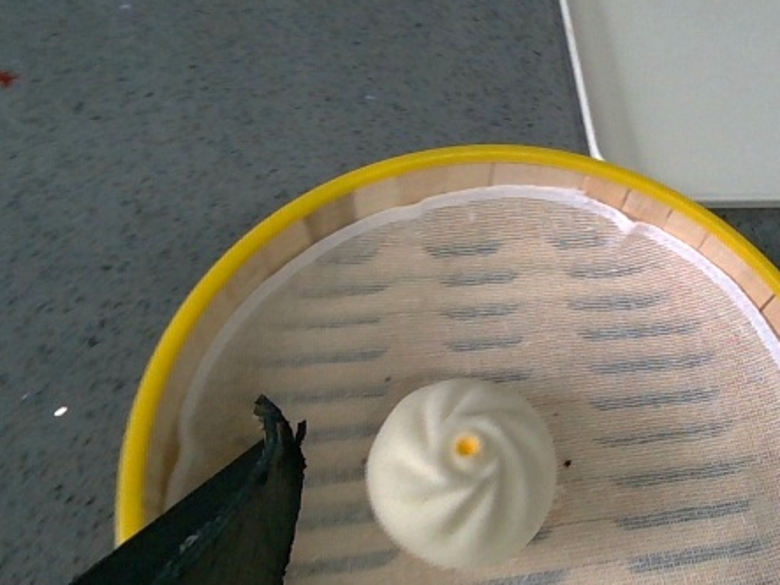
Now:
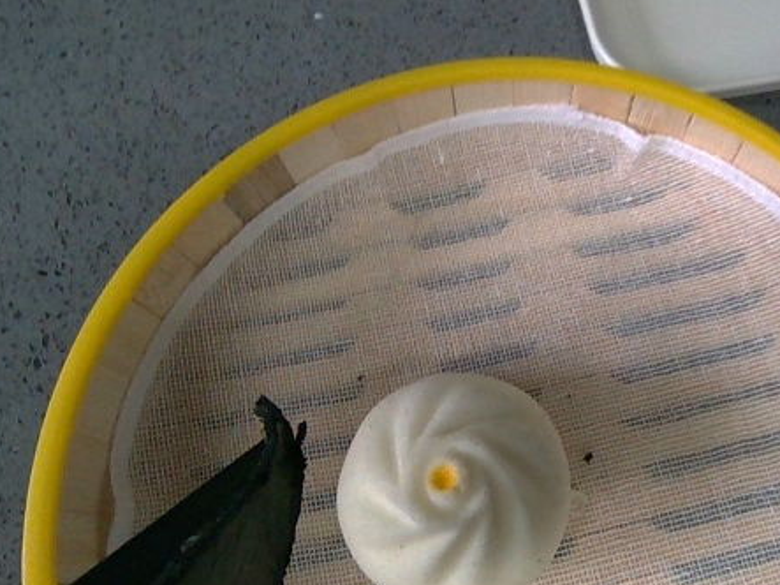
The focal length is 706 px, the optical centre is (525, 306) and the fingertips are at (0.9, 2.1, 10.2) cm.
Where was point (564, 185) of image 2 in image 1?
[565, 253]
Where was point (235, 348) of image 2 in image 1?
[286, 342]
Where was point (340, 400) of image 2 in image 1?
[369, 396]
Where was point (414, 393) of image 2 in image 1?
[442, 386]
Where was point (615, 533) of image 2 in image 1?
[584, 525]
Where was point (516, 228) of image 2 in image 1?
[524, 280]
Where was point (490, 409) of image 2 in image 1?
[504, 404]
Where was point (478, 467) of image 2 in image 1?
[493, 443]
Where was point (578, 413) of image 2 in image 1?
[562, 428]
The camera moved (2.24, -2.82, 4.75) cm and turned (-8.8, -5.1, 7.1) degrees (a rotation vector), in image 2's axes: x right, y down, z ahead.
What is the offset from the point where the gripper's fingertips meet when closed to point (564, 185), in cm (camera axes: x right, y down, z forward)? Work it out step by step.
Same point in image 1: (565, 253)
Lens distortion: small
Without the rotation = (565, 253) rotated by (8.8, 5.1, -7.1) degrees = (616, 132)
Parallax in y = 132 − 185 = -53 px
Pixels from centre = 132 − 306 = -174 px
Depth = (focal length × move down − pixels from centre × move ahead) / parallax = (706 × (-2.82) − (-174) × 4.75) / (-53) = (-1990.92 − (-826.5)) / (-53) = -1164.42 / (-53) = 22.0 cm
Right of the camera = (x − centre x) × depth / focal length = (564 − 525) × 22.0 / 706 = 1.2 cm
Down from the camera = (y − centre y) × depth / focal length = (185 − 306) × 22.0 / 706 = -3.8 cm
From the fingertips = (right, down, depth) − fingertips = (1.2, -3.8, 22.0) − (0.9, 2.1, 10.2) = (0.3, -5.9, 11.8) cm
Between the fingers? no
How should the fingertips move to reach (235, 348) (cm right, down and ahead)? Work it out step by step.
Same point in image 1: (286, 342)
Lens distortion: small
Without the rotation = (286, 342) rotated by (8.8, 5.1, -7.1) degrees = (353, 259)
Parallax in x = 353 − 235 = 118 px
Pixels from centre = 353 − 525 = -172 px
Depth = (focal length × move right − pixels from centre × move ahead) / parallax = (706 × 2.24 − (-172) × 4.75) / 118 = (1581.44 − (-817)) / 118 = 2398.44 / 118 = 20.3 cm
Right of the camera = (x − centre x) × depth / focal length = (235 − 525) × 20.3 / 706 = -8.3 cm
Down from the camera = (y − centre y) × depth / focal length = (348 − 306) × 20.3 / 706 = 1.2 cm
From the fingertips = (right, down, depth) − fingertips = (-8.3, 1.2, 20.3) − (0.9, 2.1, 10.2) = (-9.2, -0.9, 10.1) cm
Between the fingers? no
